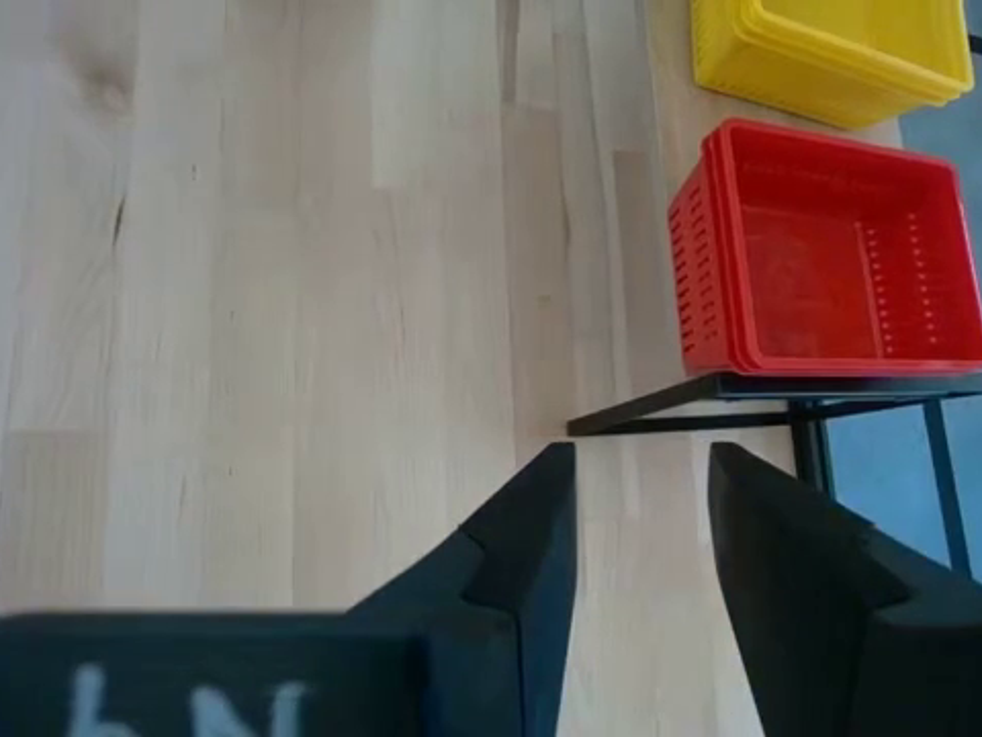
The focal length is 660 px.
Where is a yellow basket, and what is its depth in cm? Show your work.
Location: (845, 62)
Endpoints: (694, 64), (970, 64)
Span in pixels = 970 − 694 = 276 px
True span ≈ 16.0 cm
Distance from the camera = focal length × true span ÷ span in pixels = 660 × 16.0 ÷ 276 = 38.3 cm
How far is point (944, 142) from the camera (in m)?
2.056
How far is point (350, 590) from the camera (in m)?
0.391
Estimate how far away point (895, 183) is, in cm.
36.5
